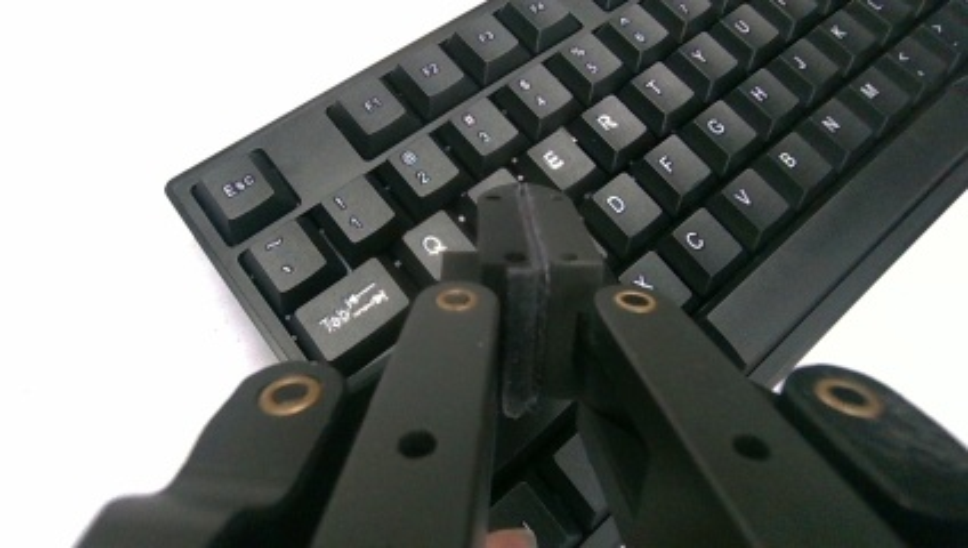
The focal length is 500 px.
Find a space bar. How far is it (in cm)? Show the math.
Position in the image: (763, 307)
Endpoints: (831, 196), (875, 245)
Apparent size = sqrt((875 - 831)^2 + (245 - 196)^2) = 66 px
Actual size ≈ 1.6 cm
Depth = focal length * actual size / apparent size = 500 * 1.6 / 66 = 12.1 cm
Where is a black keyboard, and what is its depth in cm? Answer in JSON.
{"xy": [745, 131], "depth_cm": 13.0}
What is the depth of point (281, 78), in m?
0.150
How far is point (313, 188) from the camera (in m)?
0.119
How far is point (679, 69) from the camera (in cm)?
14.0
